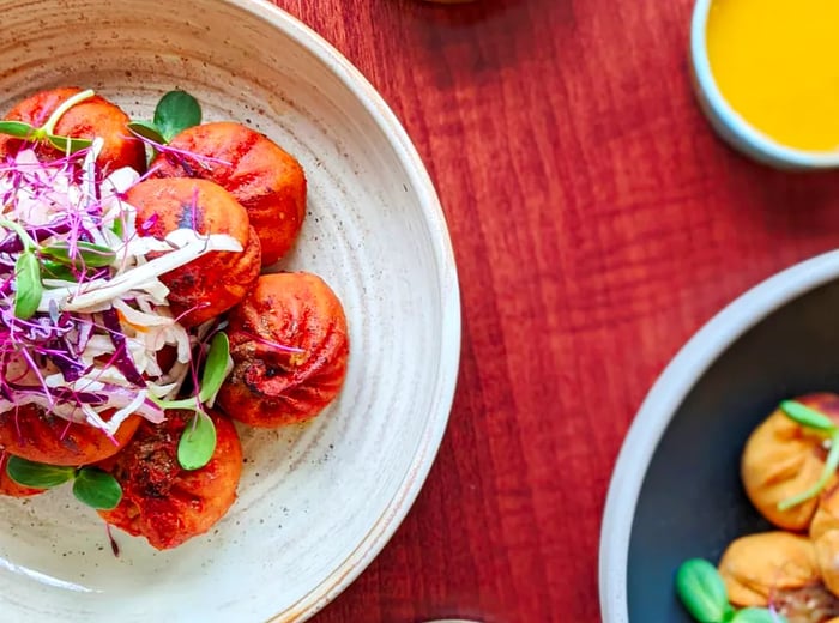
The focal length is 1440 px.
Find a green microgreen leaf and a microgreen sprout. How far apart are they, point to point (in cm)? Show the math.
Green microgreen leaf: at (80, 254), depth: about 47.8 cm
Microgreen sprout: at (203, 397), depth: about 50.0 cm
Offset in the image plane: about 6.1 cm
Depth offset = 50.0 - 47.8 = 2.2 cm
Straight-line distance = sqrt(offset in the image plane^2 + depth offset^2) = sqrt(6.1^2 + 2.2^2) = 6.5 cm
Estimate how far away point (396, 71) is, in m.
0.537
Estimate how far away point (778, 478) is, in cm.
52.8
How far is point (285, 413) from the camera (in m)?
0.514
